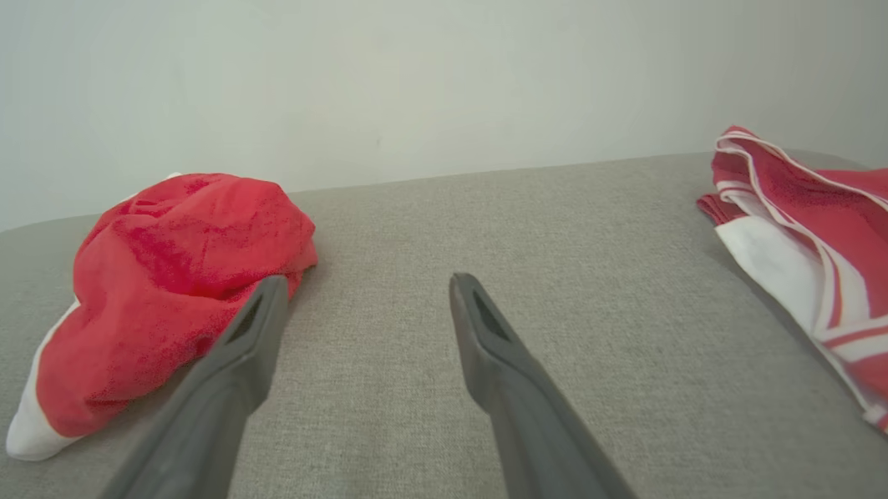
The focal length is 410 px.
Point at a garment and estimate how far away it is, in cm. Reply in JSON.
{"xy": [180, 250], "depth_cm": 22.1}
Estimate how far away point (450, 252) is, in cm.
28.7
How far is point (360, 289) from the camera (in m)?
0.266
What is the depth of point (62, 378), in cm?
19.0
